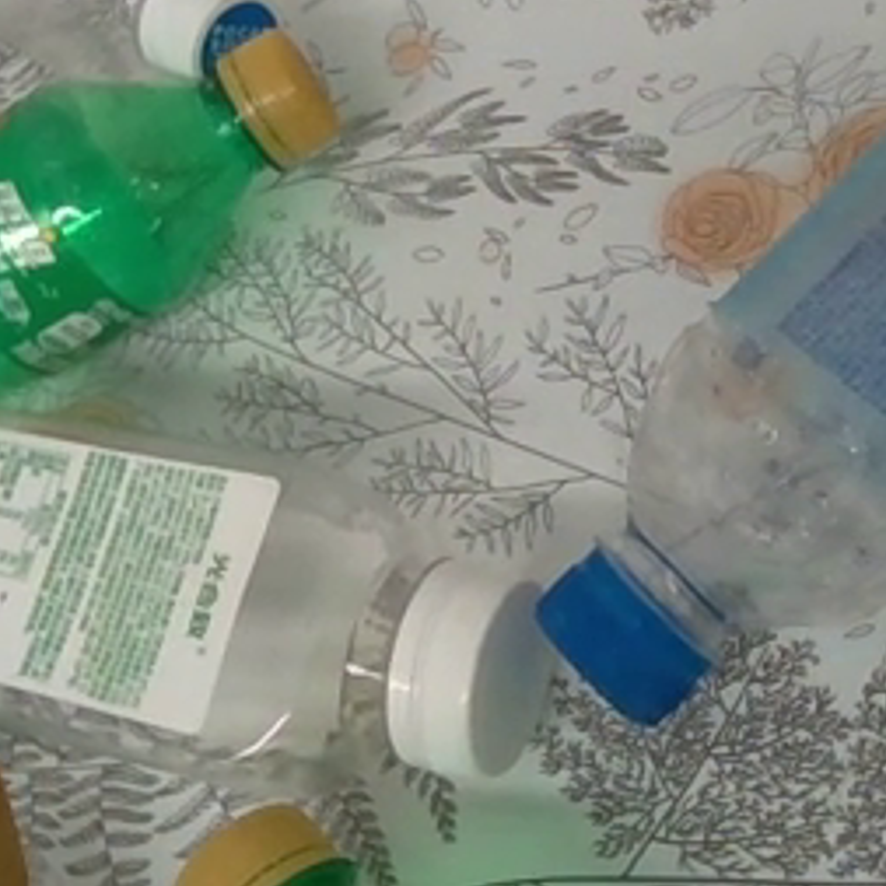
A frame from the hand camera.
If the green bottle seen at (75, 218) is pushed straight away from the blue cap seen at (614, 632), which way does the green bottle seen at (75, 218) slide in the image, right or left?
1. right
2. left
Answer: 2
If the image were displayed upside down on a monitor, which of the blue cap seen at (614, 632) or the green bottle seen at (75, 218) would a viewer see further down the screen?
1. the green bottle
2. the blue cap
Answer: 1
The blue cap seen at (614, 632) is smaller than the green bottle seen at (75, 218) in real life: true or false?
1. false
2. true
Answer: 2
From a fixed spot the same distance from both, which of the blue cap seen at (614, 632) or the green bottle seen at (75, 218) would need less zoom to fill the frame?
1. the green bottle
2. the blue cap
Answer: 1
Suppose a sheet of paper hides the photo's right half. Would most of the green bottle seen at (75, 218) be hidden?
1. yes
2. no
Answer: 2
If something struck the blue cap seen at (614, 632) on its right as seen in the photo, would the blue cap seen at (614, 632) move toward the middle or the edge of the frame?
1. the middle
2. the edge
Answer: 1
